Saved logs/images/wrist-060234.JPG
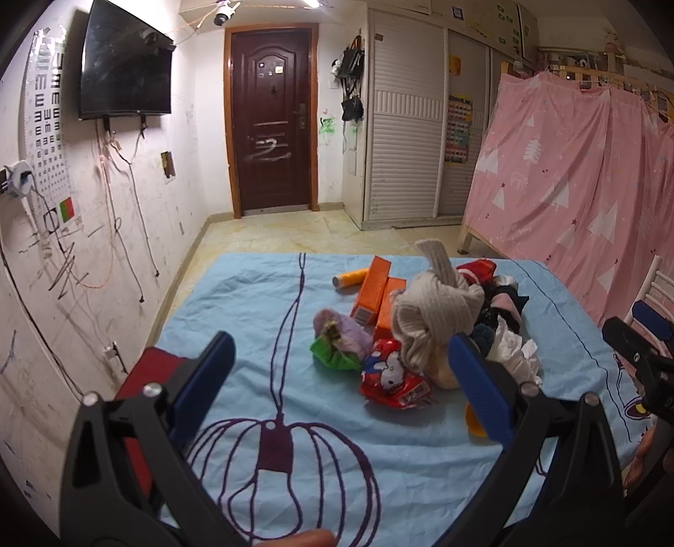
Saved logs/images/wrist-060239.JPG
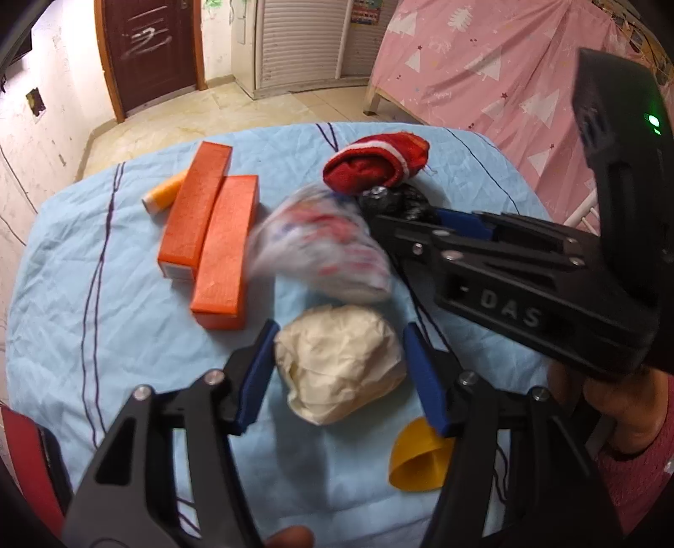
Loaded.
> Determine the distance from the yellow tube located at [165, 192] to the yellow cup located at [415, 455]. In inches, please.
Approximately 8.2 inches
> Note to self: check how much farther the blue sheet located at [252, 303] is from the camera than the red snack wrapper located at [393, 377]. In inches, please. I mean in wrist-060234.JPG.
Approximately 4.5 inches
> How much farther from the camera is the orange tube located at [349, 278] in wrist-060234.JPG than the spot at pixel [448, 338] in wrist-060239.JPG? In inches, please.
7.2 inches
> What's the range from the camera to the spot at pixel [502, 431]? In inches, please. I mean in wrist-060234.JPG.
Approximately 2.2 inches
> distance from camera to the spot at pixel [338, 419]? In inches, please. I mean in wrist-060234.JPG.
Approximately 6.9 inches
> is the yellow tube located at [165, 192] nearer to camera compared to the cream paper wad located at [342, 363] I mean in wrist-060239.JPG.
No
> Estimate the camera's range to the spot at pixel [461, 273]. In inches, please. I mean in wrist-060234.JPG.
Approximately 11.2 inches
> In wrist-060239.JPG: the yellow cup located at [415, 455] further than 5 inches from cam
No
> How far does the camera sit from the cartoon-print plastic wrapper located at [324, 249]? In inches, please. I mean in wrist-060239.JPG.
Approximately 4.2 inches
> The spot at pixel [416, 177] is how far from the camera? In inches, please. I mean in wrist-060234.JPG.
Approximately 86.3 inches
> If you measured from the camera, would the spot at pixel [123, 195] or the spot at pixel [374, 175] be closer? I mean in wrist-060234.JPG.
The spot at pixel [123, 195]
